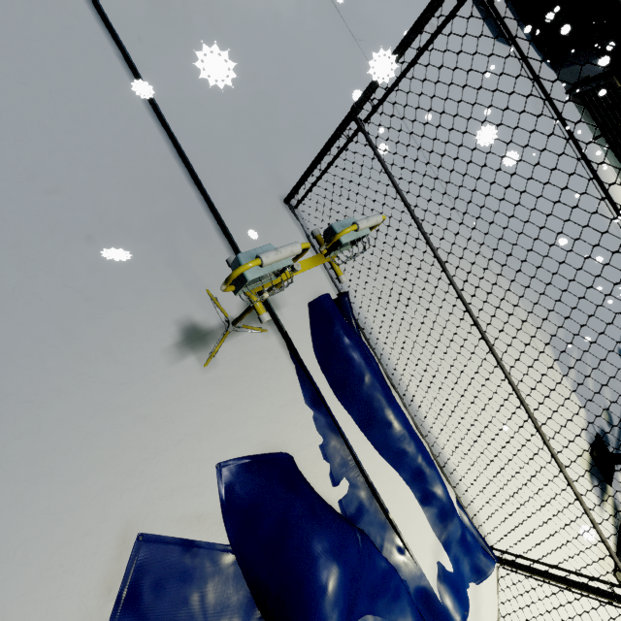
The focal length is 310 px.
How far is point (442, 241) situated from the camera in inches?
227

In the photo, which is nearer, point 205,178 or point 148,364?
point 148,364

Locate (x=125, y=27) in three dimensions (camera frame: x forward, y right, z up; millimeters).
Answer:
(3605, -2146, 3284)

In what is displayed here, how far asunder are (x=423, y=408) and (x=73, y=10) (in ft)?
20.7

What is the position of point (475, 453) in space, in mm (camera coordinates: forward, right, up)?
(4367, 2327, -2013)

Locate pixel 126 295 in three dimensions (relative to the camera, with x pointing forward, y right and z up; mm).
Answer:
(2840, -1682, 138)

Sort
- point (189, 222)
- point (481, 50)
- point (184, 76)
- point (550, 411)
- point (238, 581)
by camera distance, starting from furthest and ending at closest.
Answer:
1. point (481, 50)
2. point (550, 411)
3. point (184, 76)
4. point (189, 222)
5. point (238, 581)

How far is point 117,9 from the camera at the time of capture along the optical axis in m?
3.63

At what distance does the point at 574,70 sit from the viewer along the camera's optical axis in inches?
803

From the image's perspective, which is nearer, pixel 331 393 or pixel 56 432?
pixel 56 432

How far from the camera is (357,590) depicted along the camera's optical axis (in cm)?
284

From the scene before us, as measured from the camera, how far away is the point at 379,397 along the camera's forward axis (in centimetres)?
350

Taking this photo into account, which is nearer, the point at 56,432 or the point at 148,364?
the point at 56,432

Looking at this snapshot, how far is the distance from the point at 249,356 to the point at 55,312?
1674mm

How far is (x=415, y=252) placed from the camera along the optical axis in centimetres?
519

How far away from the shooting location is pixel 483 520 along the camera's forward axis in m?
4.02

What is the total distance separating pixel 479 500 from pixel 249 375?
3.51 meters

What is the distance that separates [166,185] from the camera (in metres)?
3.39

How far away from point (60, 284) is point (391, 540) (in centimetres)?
411

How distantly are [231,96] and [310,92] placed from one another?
1627 millimetres

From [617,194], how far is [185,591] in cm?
2440

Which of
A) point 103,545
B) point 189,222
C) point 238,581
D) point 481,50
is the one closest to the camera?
point 103,545

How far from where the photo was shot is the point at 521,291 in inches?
292
